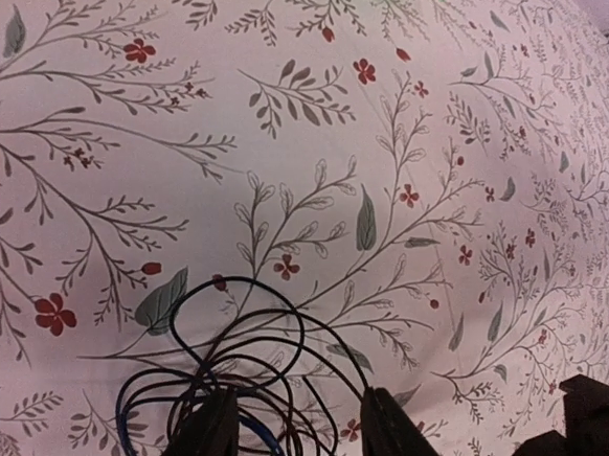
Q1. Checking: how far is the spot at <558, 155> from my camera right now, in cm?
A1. 30.2

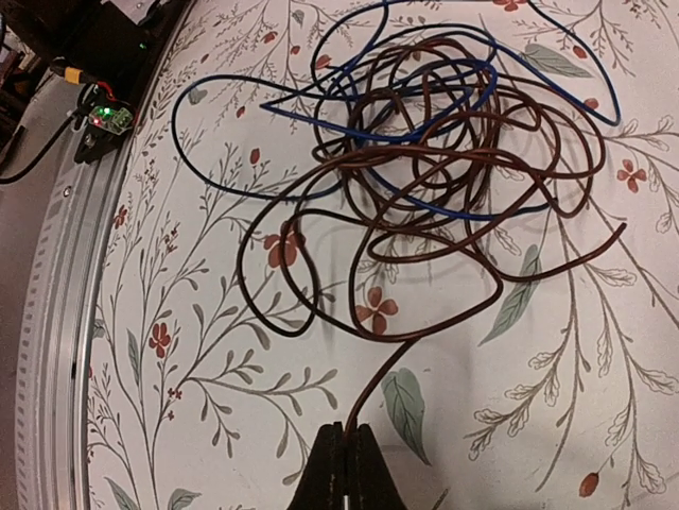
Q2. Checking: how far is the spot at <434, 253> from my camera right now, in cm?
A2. 11.1

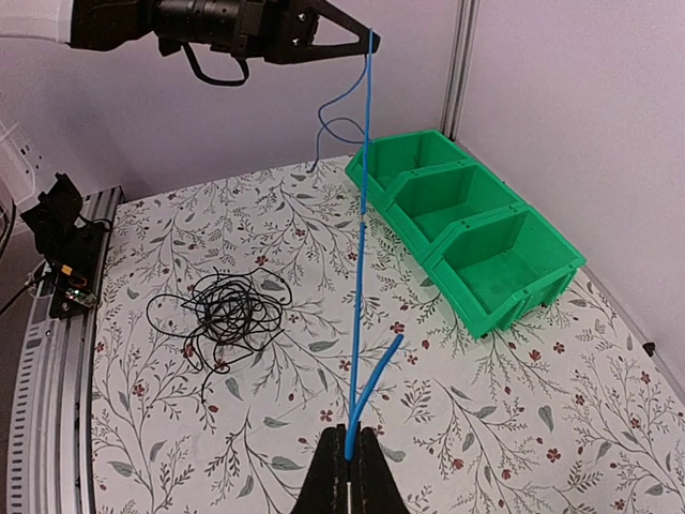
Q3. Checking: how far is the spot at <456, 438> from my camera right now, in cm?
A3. 32.6

